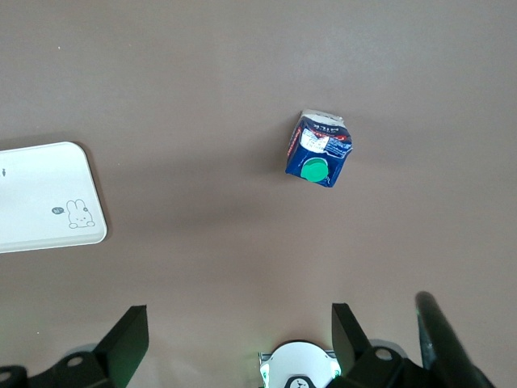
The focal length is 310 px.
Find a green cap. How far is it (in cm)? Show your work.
Pixel: (313, 170)
Opposite edges: (301, 170), (328, 170)
Span in pixels = 328 - 301 = 27 px
Real span ≈ 3.4 cm
Depth = focal length · real span / span in pixels = 310 · 3.4 / 27 = 39.0 cm
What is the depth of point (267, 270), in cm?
66.5
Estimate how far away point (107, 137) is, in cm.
60.9
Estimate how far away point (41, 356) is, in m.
0.790
